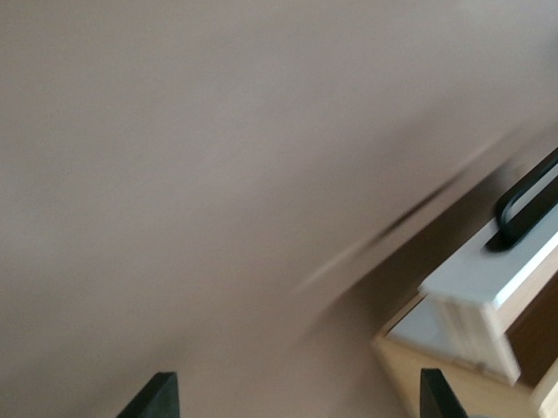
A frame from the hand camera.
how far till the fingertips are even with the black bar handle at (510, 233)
20.6 cm
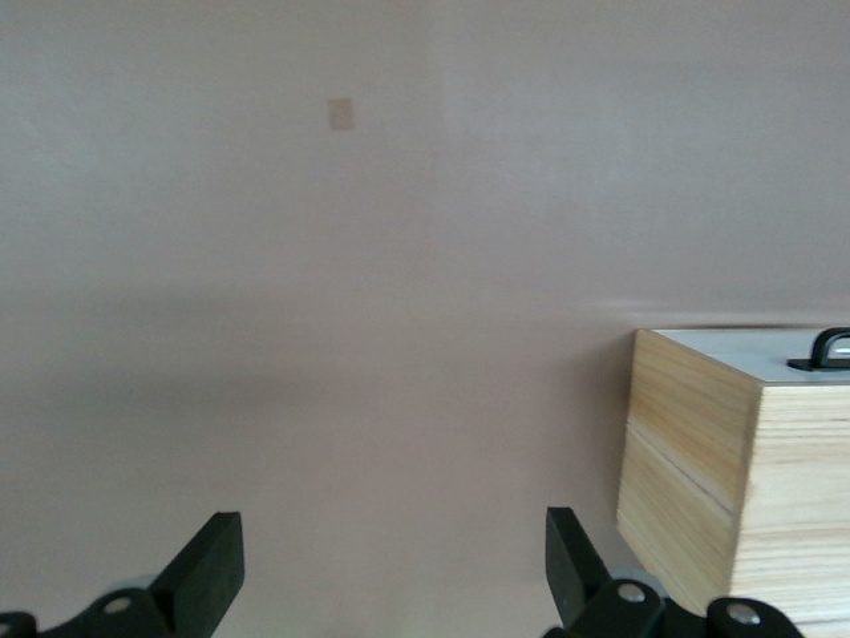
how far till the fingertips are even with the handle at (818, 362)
27.1 cm
